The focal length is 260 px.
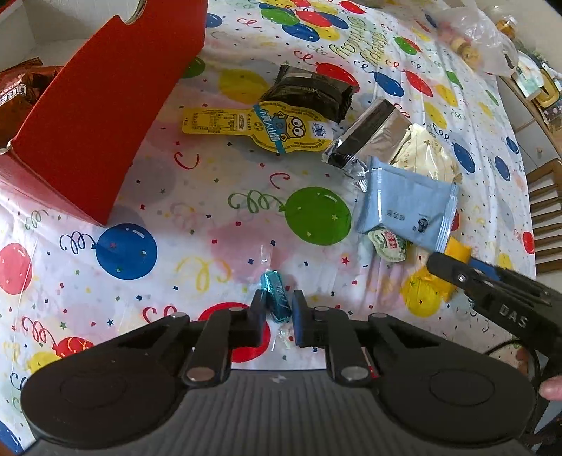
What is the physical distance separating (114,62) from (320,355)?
21.9cm

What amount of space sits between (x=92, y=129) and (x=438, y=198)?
0.236m

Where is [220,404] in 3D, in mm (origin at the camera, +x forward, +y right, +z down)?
(48, -13, 38)

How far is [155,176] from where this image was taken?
169mm

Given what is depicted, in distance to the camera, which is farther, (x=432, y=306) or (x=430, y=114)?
(x=430, y=114)

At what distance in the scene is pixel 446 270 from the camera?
145mm

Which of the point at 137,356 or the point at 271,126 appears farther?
the point at 271,126

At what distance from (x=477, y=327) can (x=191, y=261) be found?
0.286m

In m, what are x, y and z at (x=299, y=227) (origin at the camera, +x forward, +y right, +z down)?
(0.185, 0.015, -0.005)

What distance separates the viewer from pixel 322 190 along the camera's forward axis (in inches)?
7.76

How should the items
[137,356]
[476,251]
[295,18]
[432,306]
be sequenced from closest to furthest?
[137,356] → [432,306] → [476,251] → [295,18]

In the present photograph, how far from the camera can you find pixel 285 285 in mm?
172

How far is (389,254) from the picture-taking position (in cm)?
18.0

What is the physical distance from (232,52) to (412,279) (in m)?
0.274

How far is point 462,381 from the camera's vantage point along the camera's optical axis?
0.153ft

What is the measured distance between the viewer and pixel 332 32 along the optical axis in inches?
10.47

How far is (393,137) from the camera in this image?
0.207 m

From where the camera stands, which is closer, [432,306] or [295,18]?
[432,306]

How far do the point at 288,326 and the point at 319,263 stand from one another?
4.9 centimetres

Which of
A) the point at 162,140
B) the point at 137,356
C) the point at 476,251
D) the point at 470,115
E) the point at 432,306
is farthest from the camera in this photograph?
the point at 470,115

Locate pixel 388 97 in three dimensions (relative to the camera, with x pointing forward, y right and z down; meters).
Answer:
(0.251, 0.126, -0.155)

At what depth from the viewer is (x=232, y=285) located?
16.4 centimetres

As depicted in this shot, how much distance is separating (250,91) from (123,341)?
21.3 centimetres
